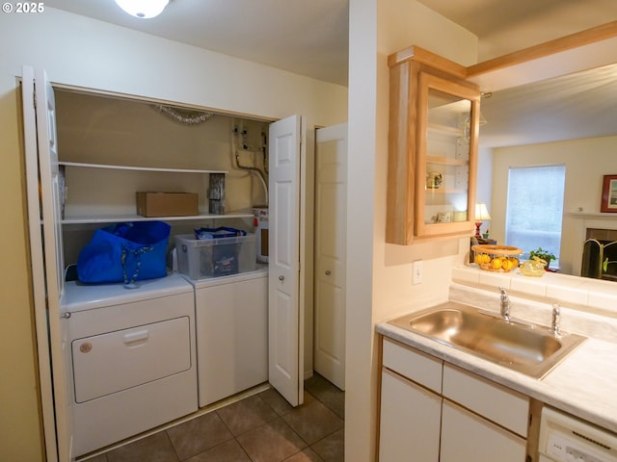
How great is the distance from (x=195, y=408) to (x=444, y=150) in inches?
88.7

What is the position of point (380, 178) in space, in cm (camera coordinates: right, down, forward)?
(33, -24, 151)

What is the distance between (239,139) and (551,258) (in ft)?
8.10

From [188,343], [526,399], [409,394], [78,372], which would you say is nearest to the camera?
[526,399]

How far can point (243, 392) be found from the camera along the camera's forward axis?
99.0 inches

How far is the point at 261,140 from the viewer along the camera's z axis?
3.01 meters

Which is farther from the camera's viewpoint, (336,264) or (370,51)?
(336,264)

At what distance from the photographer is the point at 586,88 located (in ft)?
7.24

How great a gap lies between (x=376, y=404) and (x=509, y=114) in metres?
2.87

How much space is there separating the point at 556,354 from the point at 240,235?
2.01m

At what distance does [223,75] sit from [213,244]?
1123 millimetres

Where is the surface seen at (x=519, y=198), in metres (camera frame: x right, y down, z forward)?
(2.02, -0.31, 3.20)

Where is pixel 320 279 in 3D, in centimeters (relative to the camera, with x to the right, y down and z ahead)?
(10, 39, 264)

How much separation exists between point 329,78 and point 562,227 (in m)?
2.04

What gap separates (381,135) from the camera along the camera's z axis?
1.49 m

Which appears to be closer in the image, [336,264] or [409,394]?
[409,394]

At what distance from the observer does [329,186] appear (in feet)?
8.14

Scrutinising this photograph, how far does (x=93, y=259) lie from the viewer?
2090mm

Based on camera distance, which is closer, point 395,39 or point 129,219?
point 395,39

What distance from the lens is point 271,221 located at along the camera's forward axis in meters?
2.43

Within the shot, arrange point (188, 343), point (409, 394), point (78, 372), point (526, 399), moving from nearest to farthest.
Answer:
1. point (526, 399)
2. point (409, 394)
3. point (78, 372)
4. point (188, 343)

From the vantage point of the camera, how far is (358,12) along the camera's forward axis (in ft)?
4.94

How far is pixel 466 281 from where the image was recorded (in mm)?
1896
